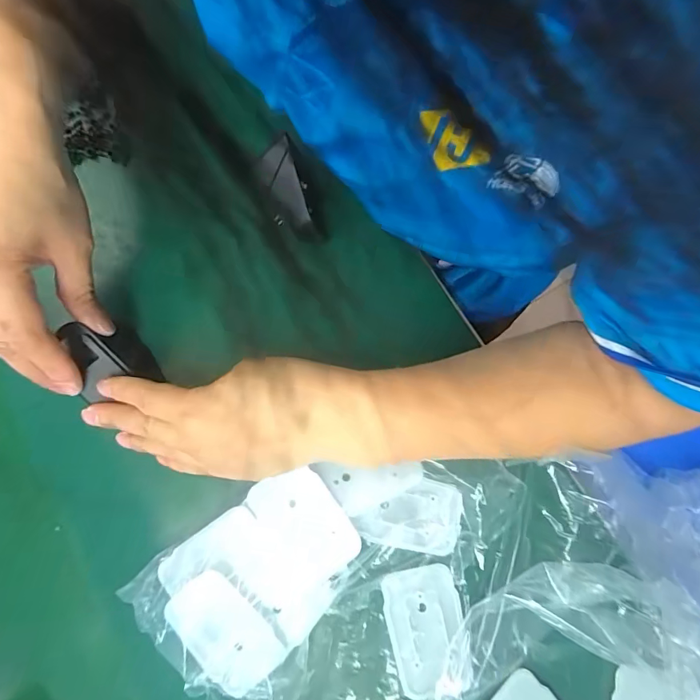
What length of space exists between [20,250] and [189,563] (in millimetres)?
195

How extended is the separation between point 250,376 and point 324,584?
139 millimetres

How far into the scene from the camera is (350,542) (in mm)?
250

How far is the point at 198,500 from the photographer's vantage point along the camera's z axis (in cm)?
27.0

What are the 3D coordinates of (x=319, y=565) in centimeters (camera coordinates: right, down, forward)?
(-1.9, 13.0, 25.0)

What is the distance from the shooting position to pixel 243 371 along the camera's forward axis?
8.34 inches

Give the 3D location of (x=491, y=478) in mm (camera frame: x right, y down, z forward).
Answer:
(88, 80, 259)

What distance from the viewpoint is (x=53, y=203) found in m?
0.21

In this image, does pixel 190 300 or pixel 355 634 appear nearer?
pixel 355 634

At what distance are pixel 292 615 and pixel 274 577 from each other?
26mm

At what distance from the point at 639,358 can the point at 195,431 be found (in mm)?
220

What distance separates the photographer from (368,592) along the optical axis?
0.25m

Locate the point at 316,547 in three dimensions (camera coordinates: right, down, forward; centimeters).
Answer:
(-2.0, 11.9, 25.0)

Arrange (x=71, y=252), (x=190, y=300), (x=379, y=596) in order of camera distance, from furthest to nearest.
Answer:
(x=190, y=300) > (x=379, y=596) > (x=71, y=252)

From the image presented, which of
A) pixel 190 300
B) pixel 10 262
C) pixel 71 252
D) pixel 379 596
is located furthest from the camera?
pixel 190 300

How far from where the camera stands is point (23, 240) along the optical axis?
0.20 metres

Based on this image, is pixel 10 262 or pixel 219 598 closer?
pixel 10 262

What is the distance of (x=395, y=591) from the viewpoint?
25.4cm

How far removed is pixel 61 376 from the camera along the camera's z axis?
0.24m

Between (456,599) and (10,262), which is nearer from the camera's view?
(10,262)

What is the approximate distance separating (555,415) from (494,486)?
0.224ft

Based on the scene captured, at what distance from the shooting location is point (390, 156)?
0.672ft

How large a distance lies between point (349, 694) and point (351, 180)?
30.4 centimetres
